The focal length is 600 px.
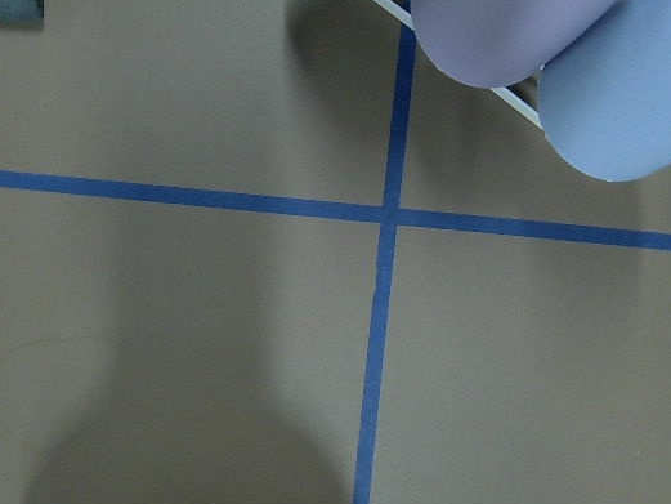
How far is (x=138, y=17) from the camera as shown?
0.351 m

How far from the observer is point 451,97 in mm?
351

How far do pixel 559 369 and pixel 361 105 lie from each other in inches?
7.77

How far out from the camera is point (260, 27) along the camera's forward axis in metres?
0.350

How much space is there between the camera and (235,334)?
0.358 m

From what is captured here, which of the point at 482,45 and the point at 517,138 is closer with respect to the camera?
the point at 482,45

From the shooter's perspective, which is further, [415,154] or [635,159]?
[415,154]

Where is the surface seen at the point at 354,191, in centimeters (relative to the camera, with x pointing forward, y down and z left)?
(35.4, -3.6, -1.2)

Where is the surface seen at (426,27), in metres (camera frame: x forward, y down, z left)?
(0.276, -0.104, -0.043)

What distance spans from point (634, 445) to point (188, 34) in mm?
362

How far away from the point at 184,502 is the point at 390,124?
0.259 meters

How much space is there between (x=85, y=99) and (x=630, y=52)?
0.291 meters

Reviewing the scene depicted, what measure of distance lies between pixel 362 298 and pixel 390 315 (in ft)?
0.065

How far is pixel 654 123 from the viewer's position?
0.756ft

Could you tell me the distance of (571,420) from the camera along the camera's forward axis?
358mm

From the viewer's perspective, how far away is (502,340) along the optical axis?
0.357 meters

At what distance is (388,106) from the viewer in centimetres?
35.2

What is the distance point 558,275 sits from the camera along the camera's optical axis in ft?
1.163

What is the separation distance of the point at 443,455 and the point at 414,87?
0.726ft

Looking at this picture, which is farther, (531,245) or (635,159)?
(531,245)

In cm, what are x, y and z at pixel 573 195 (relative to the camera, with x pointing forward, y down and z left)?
(35.2, -3.4, -14.1)
